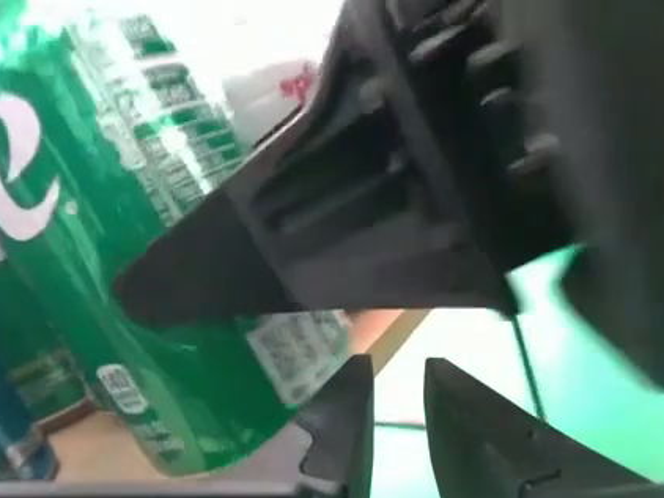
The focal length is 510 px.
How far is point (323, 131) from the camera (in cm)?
8.4
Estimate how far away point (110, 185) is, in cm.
10.4
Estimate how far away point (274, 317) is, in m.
0.131
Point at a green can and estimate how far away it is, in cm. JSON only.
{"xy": [76, 117], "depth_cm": 10.0}
